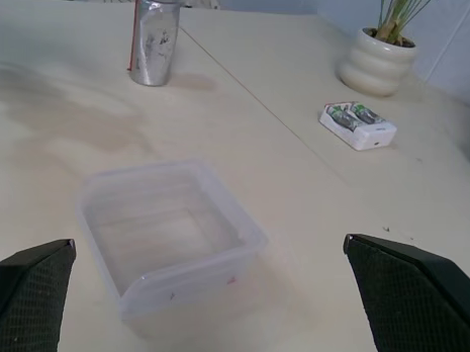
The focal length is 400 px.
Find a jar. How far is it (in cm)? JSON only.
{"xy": [153, 35], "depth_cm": 47.5}
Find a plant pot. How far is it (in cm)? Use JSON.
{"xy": [375, 61], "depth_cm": 61.1}
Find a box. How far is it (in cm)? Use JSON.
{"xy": [168, 237], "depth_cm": 32.3}
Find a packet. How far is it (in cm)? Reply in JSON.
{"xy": [357, 125], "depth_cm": 50.8}
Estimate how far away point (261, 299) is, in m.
0.29
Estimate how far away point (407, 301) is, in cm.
7.7
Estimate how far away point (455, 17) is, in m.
0.69
